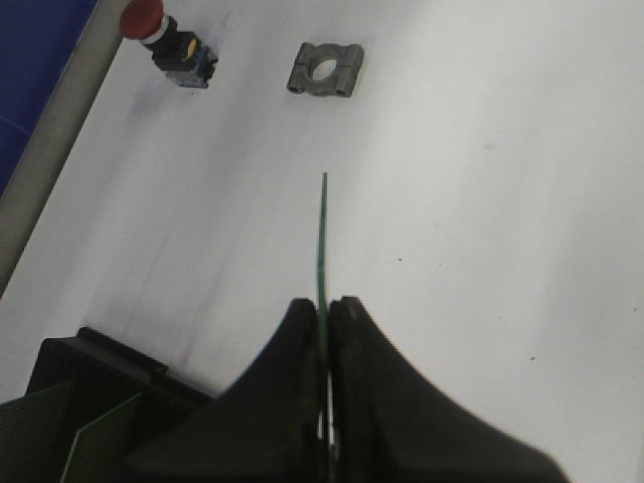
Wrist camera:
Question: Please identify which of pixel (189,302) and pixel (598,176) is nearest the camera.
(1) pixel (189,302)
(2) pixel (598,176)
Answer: (2) pixel (598,176)

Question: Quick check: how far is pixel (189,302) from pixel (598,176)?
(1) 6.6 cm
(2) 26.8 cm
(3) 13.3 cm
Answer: (2) 26.8 cm

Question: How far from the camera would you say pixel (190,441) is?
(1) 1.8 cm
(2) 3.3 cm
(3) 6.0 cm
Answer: (3) 6.0 cm

